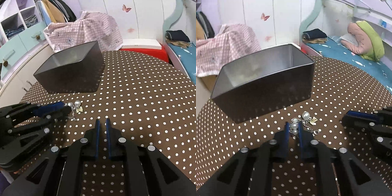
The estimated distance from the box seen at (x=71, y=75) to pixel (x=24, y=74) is 72.7 centimeters.
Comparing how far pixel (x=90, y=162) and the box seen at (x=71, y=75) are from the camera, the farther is the box seen at (x=71, y=75).
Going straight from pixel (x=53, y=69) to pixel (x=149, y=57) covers 22.5 centimeters.
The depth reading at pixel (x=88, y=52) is 13.8 centimeters.
